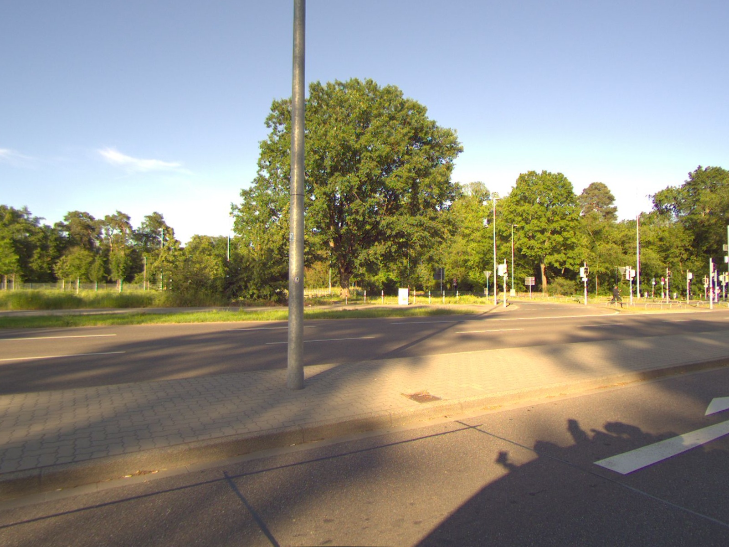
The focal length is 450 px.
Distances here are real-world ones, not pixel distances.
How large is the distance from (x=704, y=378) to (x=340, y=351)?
5.91 meters

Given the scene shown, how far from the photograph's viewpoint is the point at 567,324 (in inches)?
609

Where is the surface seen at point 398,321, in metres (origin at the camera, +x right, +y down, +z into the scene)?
(1.16, 1.58, 15.48)

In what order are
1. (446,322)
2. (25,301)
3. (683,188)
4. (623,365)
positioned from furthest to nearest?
(683,188) → (25,301) → (446,322) → (623,365)

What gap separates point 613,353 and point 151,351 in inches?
339

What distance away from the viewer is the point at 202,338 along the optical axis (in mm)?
10319

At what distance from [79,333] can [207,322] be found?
436 centimetres

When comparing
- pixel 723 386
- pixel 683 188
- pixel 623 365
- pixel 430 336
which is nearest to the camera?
pixel 723 386

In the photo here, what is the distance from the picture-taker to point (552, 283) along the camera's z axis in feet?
253

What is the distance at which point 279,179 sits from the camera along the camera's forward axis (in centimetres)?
4091

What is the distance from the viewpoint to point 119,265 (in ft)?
219

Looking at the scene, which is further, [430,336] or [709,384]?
[430,336]

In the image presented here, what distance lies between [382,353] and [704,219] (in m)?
92.2

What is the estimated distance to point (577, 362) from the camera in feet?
24.8

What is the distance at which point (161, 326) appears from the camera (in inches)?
511

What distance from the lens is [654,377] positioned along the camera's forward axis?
7.11 metres

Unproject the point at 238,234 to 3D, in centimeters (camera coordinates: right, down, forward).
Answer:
(-1133, -339, 3966)

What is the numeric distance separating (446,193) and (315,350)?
35.7 m

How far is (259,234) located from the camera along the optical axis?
1051 inches

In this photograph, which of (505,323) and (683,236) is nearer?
(505,323)

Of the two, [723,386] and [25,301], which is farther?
[25,301]

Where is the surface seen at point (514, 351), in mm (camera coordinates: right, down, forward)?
(2748, 1375, 8384)

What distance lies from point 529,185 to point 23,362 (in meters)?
80.2
